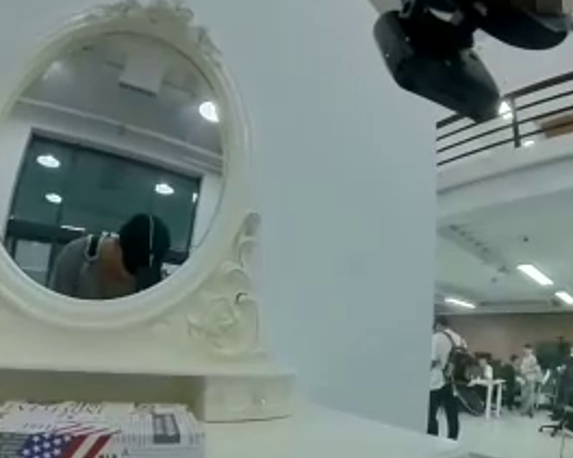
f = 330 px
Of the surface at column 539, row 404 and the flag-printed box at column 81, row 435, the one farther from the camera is the surface at column 539, row 404.
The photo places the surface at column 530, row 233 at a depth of 3.5 m.
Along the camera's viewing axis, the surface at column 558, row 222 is 3.1 m out.
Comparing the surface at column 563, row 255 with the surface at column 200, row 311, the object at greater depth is the surface at column 563, row 255.
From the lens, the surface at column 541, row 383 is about 3.9 m away.
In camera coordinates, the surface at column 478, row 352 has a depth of 4.6 m.
